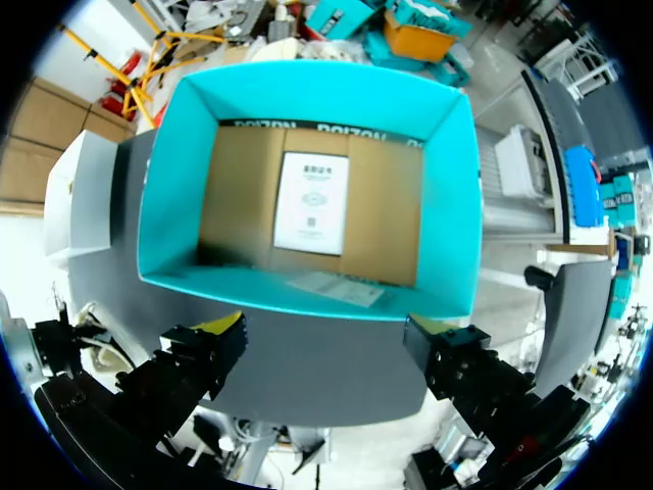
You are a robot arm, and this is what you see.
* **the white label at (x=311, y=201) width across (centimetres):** 11
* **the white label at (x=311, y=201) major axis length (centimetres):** 16
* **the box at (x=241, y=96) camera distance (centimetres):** 26
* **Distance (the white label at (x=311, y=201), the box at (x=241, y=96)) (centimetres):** 21
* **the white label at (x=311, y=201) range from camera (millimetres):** 343
